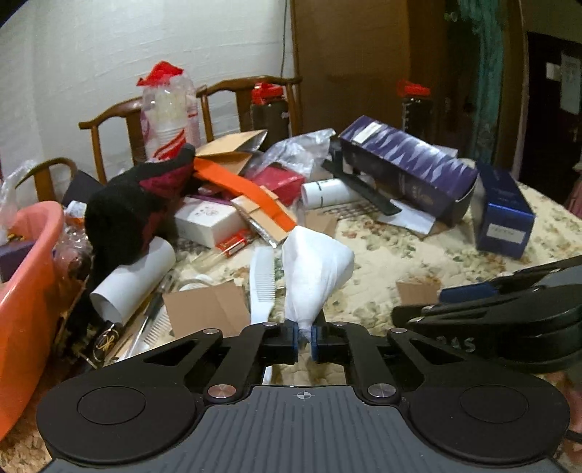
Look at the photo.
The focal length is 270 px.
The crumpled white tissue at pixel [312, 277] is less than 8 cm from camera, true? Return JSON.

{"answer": false}

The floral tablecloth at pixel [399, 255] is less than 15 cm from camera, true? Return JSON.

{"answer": false}

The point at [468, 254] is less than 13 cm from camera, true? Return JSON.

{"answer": false}

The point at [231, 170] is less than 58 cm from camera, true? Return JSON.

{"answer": true}

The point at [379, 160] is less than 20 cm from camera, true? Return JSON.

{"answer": false}

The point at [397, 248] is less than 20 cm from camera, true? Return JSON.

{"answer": false}

